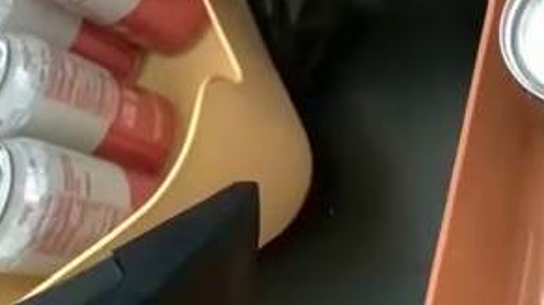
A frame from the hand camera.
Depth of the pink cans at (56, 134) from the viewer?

34.6 centimeters.

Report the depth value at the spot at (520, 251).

26.2 centimeters.

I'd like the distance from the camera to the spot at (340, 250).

32.7 centimeters.

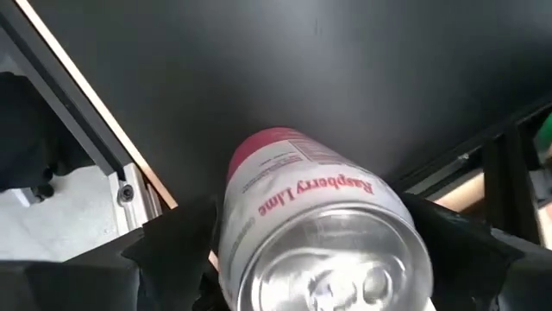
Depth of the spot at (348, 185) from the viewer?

7.0 centimeters.

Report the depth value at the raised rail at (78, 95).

16.7 centimeters.

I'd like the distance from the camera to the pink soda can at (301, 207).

6.5 centimeters.

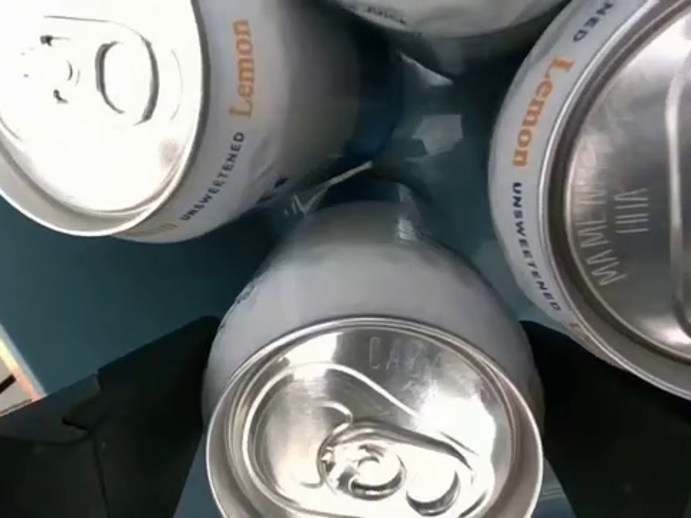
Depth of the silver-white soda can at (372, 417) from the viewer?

7.3 centimeters.

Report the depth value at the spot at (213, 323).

10.0 centimeters.

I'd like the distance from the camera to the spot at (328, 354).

7.2 centimeters.

